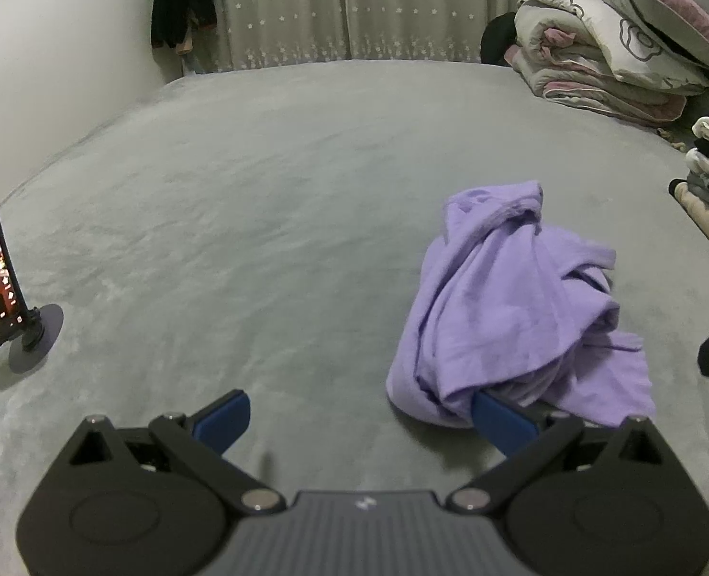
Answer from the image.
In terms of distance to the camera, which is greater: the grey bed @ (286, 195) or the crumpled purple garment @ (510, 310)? In terms of distance to the camera, between the grey bed @ (286, 195) and the crumpled purple garment @ (510, 310) the larger belongs to the grey bed.
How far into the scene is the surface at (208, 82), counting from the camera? From the viewpoint of this photo, the surface at (208, 82) is 119.5 centimetres away.
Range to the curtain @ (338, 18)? The camera sees the curtain @ (338, 18) at a depth of 188.1 centimetres.
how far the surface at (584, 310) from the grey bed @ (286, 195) From the surface at (584, 310) to the grey bed @ (286, 195) it is 29.8 centimetres.
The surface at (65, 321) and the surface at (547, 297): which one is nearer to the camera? Comparing how far the surface at (65, 321) and the surface at (547, 297) are from the camera, the nearer is the surface at (547, 297).
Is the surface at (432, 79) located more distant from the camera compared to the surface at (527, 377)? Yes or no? yes
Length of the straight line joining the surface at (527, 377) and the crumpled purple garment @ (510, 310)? The distance of the surface at (527, 377) from the crumpled purple garment @ (510, 310) is about 3.4 centimetres.
